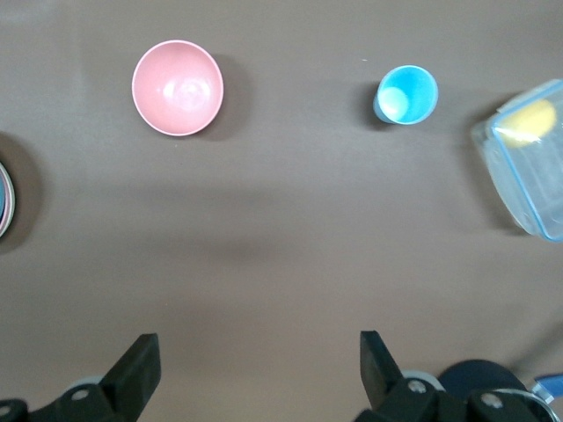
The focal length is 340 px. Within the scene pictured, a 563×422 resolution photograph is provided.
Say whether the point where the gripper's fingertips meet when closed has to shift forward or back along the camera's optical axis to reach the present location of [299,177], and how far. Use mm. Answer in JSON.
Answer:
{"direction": "forward", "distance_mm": 391}

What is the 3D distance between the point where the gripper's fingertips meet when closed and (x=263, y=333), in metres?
0.459

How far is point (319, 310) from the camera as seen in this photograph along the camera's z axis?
58.6 cm

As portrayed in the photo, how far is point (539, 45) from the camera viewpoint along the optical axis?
0.505 meters

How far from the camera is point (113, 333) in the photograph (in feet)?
2.003

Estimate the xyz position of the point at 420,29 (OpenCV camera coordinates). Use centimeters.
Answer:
(20.8, -27.8, 51.1)

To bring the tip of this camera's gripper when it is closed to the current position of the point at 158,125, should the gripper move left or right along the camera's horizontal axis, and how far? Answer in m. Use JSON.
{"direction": "left", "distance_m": 0.176}

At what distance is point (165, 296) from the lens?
1.957ft

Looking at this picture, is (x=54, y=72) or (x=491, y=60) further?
(x=54, y=72)

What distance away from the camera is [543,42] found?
1.656ft

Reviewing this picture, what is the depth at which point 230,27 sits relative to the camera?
1.724ft

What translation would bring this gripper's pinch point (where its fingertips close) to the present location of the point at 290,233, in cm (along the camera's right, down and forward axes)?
(2.3, -2.5, 40.5)

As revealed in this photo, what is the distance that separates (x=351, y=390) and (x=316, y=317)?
0.500 feet

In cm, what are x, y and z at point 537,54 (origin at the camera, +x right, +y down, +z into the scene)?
(38.1, -23.8, 50.7)

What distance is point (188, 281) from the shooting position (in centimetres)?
59.0

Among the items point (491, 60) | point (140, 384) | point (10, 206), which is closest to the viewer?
point (140, 384)

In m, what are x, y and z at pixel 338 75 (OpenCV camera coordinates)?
(0.085, -0.214, 0.528)

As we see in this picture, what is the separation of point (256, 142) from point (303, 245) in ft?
0.609

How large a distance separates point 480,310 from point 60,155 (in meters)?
0.758

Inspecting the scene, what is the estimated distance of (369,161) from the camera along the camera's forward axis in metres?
0.545

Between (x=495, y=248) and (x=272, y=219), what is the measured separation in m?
0.370

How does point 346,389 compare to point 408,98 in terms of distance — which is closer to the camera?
point 408,98

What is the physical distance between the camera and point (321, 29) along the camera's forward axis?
0.519 m

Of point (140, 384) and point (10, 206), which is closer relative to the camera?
point (140, 384)

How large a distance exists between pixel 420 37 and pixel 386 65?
0.211 ft

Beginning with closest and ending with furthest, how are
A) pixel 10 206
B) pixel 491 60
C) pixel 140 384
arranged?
pixel 140 384 < pixel 491 60 < pixel 10 206

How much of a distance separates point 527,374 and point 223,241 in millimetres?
571
